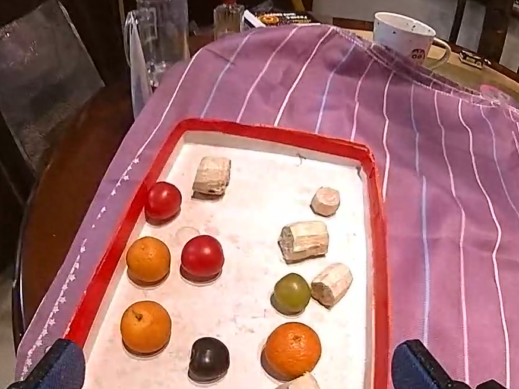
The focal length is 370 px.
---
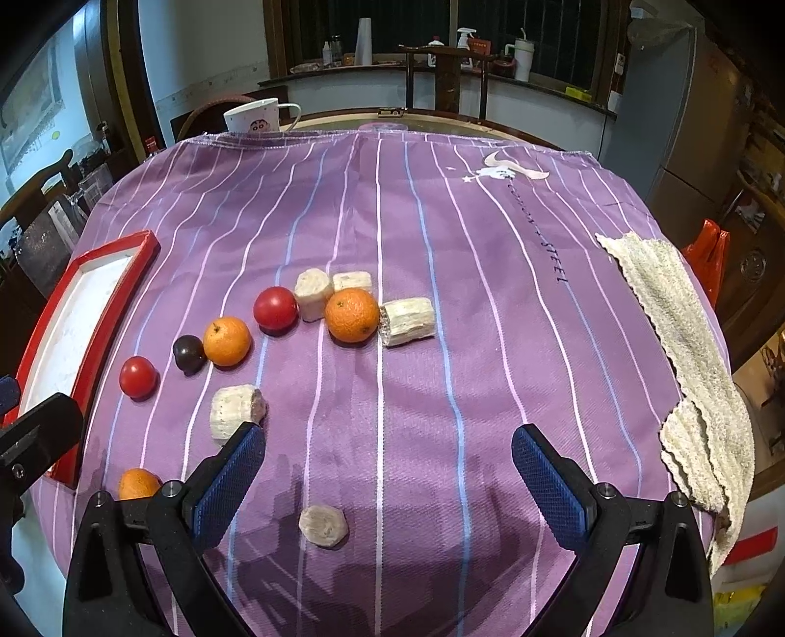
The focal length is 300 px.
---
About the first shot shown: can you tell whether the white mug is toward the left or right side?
right
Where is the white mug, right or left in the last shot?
left
